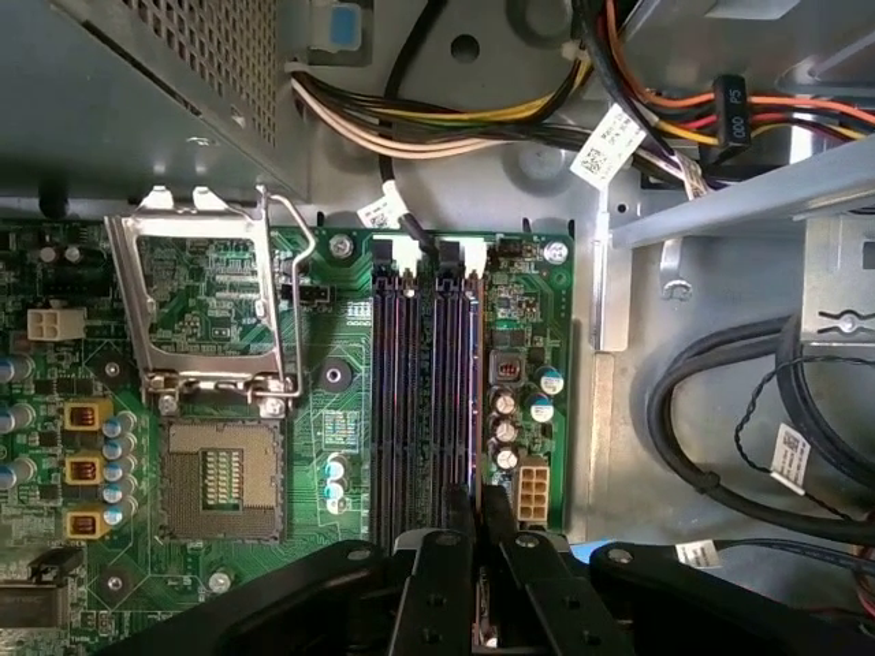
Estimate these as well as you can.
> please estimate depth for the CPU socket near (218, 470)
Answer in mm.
Depth: 184 mm.
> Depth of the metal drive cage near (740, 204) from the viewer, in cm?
Maybe 11 cm.
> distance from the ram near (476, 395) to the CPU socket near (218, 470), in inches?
Roughly 4 in.
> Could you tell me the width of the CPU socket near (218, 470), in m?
Best guess: 0.04 m.
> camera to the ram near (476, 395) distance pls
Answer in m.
Roughly 0.17 m from the viewpoint.
